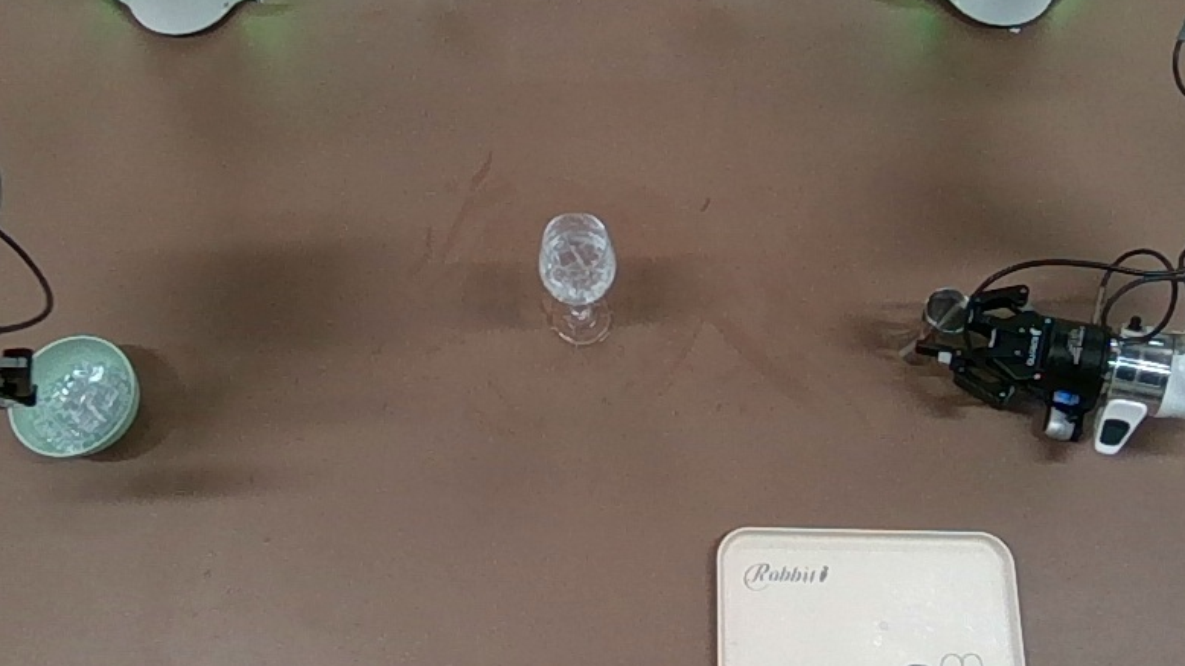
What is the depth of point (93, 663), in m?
1.026
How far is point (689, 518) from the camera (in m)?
1.065
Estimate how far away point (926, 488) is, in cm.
107.0
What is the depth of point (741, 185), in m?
1.204
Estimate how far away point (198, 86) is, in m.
1.271
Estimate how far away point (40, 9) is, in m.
1.321
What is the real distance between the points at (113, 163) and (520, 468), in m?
0.636
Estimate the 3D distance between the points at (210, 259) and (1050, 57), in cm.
106.0
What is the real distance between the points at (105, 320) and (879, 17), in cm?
101.9
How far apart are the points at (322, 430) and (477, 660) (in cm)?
30.3
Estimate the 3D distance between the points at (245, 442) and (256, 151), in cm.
36.8
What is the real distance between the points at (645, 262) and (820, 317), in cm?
21.0
